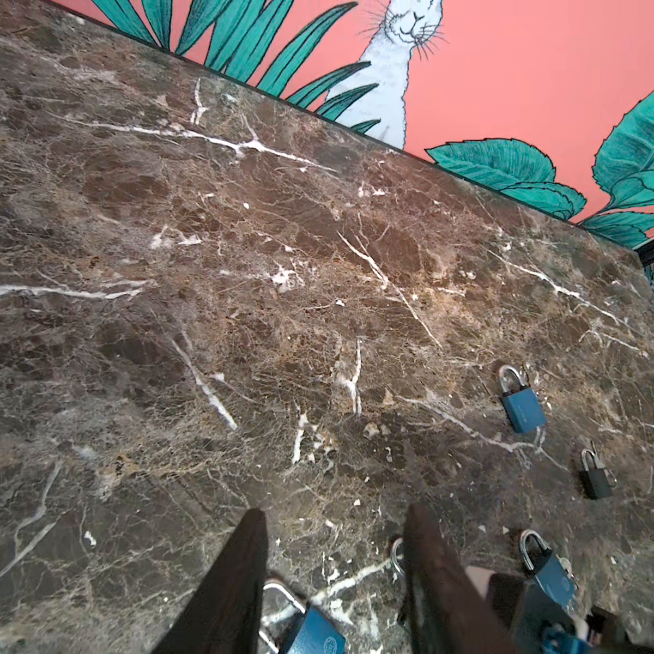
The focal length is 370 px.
What does the arm have to do, in the gripper's frame, to bring its fingertips to the blue padlock @ column 549, row 573 (centimetres)? Right by 20.6cm, down by 26.4cm, forward by 13.9cm
